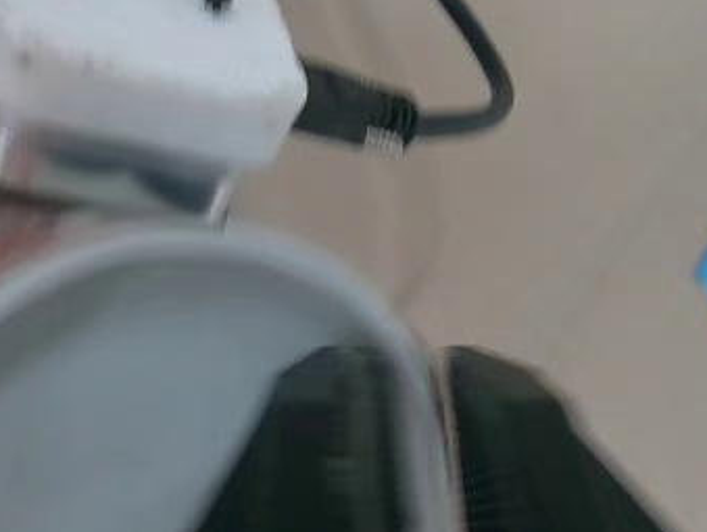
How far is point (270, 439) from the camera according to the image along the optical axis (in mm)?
75

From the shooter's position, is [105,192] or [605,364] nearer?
[105,192]

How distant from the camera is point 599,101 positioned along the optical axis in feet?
0.995

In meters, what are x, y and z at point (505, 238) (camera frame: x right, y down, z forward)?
(0.053, -0.009, 0.287)

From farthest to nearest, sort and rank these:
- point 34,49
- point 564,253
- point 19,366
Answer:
point 564,253
point 34,49
point 19,366

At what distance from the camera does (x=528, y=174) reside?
0.290m

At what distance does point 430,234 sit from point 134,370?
0.189m

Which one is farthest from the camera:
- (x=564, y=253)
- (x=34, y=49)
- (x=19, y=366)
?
(x=564, y=253)

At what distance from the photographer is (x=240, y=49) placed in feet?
0.428

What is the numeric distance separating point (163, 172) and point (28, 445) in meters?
0.058

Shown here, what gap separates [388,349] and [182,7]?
71mm

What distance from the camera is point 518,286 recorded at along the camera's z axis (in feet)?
0.960

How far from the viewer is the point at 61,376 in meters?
0.088

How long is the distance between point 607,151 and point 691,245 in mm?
62

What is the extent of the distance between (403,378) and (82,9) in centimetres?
7.5

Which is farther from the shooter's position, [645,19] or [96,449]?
[645,19]

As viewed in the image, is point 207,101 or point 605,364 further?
point 605,364

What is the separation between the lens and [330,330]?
9.8 cm

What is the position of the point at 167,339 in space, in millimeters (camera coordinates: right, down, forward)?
(-21, 8, 92)

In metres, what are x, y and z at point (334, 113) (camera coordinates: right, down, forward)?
(-0.003, -0.028, 0.151)

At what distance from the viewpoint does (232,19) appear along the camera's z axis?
0.135 meters

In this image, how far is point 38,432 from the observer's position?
8.7 centimetres

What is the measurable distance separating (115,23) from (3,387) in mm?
60
